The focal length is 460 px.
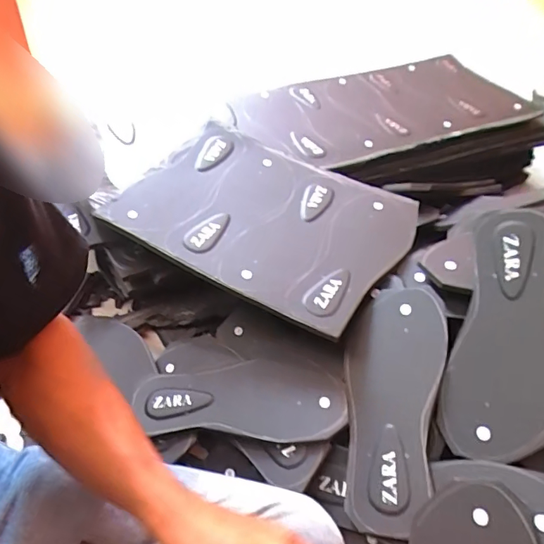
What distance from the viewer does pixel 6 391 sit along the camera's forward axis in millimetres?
375

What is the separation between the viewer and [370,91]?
2.866 feet

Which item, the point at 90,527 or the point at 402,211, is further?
the point at 402,211

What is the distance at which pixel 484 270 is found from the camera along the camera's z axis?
0.486 meters

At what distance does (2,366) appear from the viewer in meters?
0.371

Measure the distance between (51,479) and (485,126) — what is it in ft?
2.682

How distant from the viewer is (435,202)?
0.703 m

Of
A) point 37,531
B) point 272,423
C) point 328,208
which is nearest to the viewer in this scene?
point 37,531

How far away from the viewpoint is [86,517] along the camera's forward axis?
381 millimetres

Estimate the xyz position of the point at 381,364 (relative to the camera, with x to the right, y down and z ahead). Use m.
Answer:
(0.119, 0.101, 0.504)

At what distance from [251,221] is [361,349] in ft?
0.708

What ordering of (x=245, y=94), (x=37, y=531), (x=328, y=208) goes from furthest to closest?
(x=245, y=94)
(x=328, y=208)
(x=37, y=531)

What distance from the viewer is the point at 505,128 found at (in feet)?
2.682

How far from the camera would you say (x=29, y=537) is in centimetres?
36.4

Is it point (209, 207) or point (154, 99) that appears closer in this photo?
point (209, 207)

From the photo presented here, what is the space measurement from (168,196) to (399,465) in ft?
1.441

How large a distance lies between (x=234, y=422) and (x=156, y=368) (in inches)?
5.62

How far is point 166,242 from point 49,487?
0.953ft

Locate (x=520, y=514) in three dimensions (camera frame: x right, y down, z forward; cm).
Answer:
(20.1, 19.7, 37.6)

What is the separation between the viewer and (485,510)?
386 millimetres

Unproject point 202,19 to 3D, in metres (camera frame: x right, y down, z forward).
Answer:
(-0.069, -0.250, 0.463)

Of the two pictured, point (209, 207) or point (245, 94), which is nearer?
point (209, 207)

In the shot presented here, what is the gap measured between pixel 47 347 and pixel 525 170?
0.935 m
